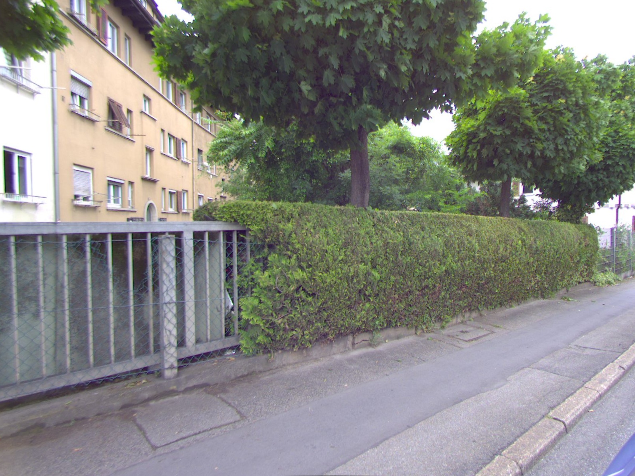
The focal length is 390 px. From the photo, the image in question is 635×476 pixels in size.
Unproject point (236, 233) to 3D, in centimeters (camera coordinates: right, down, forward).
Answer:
(-75, -4, 373)

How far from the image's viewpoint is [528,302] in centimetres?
745

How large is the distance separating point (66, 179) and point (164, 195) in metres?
8.40

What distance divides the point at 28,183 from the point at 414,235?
11206 millimetres

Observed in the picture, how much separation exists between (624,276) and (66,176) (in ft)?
60.6

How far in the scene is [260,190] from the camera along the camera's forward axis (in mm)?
13075

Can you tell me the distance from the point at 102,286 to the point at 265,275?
128 centimetres

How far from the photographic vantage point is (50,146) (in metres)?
12.0

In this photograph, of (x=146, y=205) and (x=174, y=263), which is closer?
(x=174, y=263)

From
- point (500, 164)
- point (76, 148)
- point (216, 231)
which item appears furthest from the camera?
point (76, 148)

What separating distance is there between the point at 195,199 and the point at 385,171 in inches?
704

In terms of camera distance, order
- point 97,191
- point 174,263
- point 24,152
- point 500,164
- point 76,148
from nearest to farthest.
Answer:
1. point 174,263
2. point 500,164
3. point 24,152
4. point 76,148
5. point 97,191

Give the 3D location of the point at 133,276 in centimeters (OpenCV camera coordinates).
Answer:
(-143, 29, 314)

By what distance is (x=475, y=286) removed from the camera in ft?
19.9

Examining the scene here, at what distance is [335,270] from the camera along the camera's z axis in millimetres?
4072

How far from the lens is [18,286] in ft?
8.87

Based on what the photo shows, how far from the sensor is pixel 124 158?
54.7ft

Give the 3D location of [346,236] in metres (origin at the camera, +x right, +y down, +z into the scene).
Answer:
(0.31, -0.02, 4.21)

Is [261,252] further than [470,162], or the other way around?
[470,162]

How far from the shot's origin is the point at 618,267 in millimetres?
12405

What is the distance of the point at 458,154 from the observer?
824cm

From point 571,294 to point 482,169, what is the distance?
3.70 m

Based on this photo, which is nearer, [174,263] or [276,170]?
[174,263]
